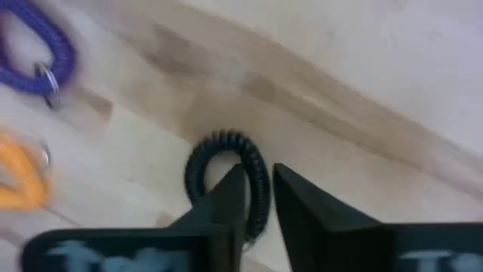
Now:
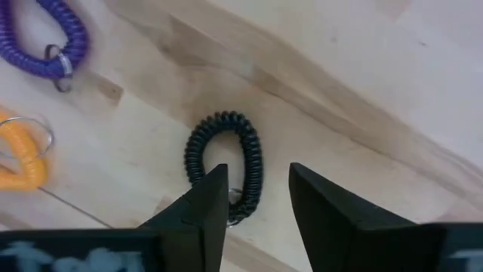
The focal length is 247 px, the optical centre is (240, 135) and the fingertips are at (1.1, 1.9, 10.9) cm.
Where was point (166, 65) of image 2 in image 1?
[155, 76]
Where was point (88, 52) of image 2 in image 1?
[76, 67]
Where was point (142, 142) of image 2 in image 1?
[137, 157]
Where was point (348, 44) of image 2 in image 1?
[346, 42]
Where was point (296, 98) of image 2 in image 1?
[294, 103]
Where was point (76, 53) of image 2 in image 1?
[63, 69]
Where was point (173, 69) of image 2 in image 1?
[162, 79]
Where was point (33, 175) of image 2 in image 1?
[33, 193]
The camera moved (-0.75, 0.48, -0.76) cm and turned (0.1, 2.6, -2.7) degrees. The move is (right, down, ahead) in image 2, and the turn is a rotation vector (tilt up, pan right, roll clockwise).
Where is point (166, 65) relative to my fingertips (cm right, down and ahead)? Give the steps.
Match in image 1: (155, 76)
Lens distortion: small
With the camera's turn undone = (155, 76) rotated by (-0.1, -2.6, 2.7) degrees = (145, 71)
Parallax in x = 145 − 166 = -21 px
Pixels from centre = 145 − 240 = -95 px
Depth = (focal length × move right − pixels from centre × move ahead) ÷ parallax = (247 × (-0.75) − (-95) × (-0.76)) ÷ (-21) = (-185.25 − 72.2) ÷ (-21) = -257.45 ÷ (-21) = 12.3 cm
Right of the camera = (x − centre x) × depth ÷ focal length = (166 − 240) × 12.3 ÷ 247 = -3.7 cm
Down from the camera = (y − centre y) × depth ÷ focal length = (65 − 135) × 12.3 ÷ 247 = -3.5 cm
From the fingertips = (right, down, depth) − fingertips = (-3.7, -3.5, 12.3) − (1.1, 1.9, 10.9) = (-4.8, -5.4, 1.4) cm
Between the fingers? no
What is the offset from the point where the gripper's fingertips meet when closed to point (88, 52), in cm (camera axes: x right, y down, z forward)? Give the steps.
Match in image 1: (76, 67)
Lens distortion: small
With the camera's turn undone = (76, 67) rotated by (-0.1, -2.6, 2.7) degrees = (63, 57)
Parallax in x = 63 − 88 = -25 px
Pixels from centre = 63 − 240 = -177 px
Depth = (focal length × move right − pixels from centre × move ahead) ÷ parallax = (247 × (-0.75) − (-177) × (-0.76)) ÷ (-25) = (-185.25 − 134.52) ÷ (-25) = -319.77 ÷ (-25) = 12.8 cm
Right of the camera = (x − centre x) × depth ÷ focal length = (88 − 240) × 12.8 ÷ 247 = -7.9 cm
Down from the camera = (y − centre y) × depth ÷ focal length = (52 − 135) × 12.8 ÷ 247 = -4.3 cm
From the fingertips = (right, down, depth) − fingertips = (-7.9, -4.3, 12.8) − (1.1, 1.9, 10.9) = (-9.0, -6.2, 1.9) cm
Between the fingers? no
